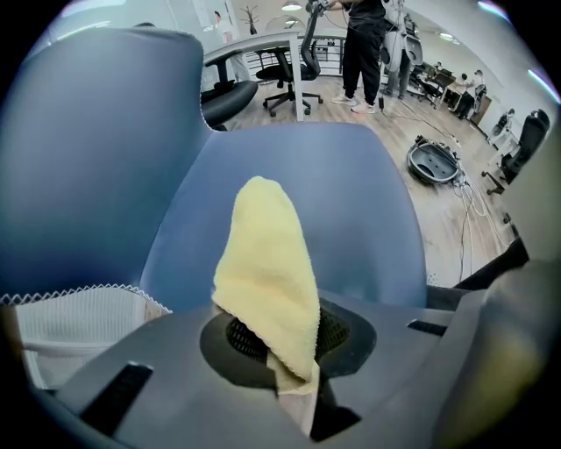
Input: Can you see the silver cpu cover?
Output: no
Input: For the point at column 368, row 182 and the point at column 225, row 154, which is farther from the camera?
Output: the point at column 225, row 154
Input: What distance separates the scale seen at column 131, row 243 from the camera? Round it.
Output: not in view
